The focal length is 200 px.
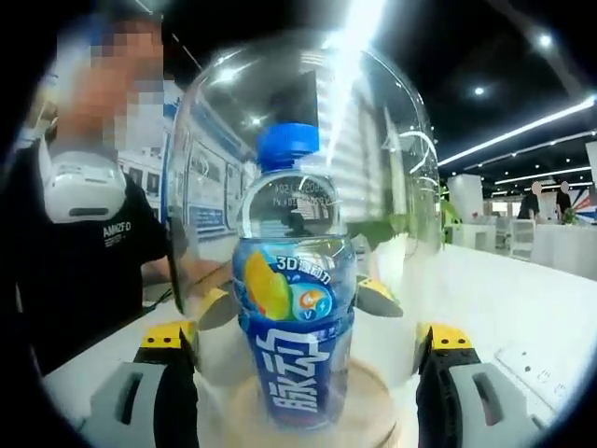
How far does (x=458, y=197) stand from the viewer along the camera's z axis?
4.446 metres

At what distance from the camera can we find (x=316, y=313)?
7.8 cm

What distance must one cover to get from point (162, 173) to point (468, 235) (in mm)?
4866

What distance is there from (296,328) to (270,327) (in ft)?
0.038

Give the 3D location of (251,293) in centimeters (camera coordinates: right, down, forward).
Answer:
(-2.4, 2.8, 8.2)

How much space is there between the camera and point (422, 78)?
1680 millimetres

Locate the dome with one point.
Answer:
(396, 149)

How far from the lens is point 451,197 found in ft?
15.019

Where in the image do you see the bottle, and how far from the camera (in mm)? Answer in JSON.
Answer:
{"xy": [294, 317], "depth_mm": 77}

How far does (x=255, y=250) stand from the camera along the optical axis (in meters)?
0.084

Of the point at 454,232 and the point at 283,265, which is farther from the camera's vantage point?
the point at 454,232

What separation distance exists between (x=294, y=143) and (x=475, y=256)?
0.983 meters

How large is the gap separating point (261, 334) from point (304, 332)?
0.068 feet

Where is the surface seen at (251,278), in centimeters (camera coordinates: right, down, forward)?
(-2.4, 2.1, 8.2)

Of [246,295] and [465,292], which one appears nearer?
[246,295]

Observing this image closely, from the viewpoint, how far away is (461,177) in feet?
14.202

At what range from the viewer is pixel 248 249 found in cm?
8.6

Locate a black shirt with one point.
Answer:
(85,271)

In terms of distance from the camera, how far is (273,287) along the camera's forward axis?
0.077 meters
